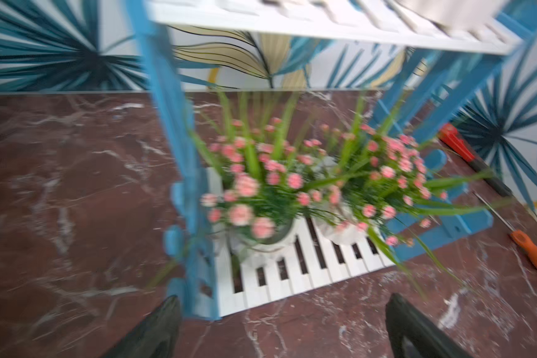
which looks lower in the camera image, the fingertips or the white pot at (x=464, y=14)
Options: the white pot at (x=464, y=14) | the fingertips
the fingertips
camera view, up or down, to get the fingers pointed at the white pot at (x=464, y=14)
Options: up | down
up
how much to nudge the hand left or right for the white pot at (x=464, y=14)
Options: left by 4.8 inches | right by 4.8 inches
right by 4.8 inches
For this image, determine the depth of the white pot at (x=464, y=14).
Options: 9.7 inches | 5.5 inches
5.5 inches
